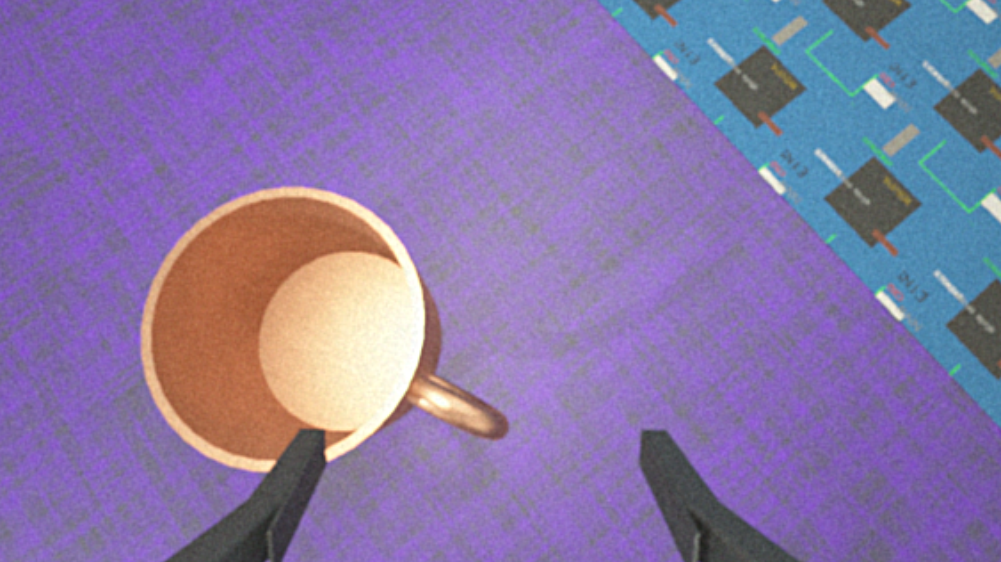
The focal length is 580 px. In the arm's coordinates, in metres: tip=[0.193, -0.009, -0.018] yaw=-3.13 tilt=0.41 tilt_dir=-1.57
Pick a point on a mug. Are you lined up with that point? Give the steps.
Mug: at (296, 331)
Going straight down, the gripper lands at: (481, 425)
Offset right in the picture ≈ -0.086 m
Offset up in the picture ≈ 0.035 m
Picture right, in the arm's axes = (cos(yaw), sin(yaw)) = (cos(-3.13), sin(-3.13)) = (-1.000, -0.012)
Picture up, in the arm's axes = (-sin(yaw), cos(yaw)) = (0.012, -1.000)
Move = offset right × picture right + offset up × picture up = -0.086 × (-1.000, -0.012) + 0.035 × (0.012, -1.000) = (0.086, -0.034) m
Goal = tip + move = (0.193, -0.009) + (0.086, -0.034) = (0.279, -0.043) m
Length of the move = √(0.086² + (-0.034)²) = 0.092 m
Lined up (within 0.02 m)? 0.092 ≥ 0.02, so no
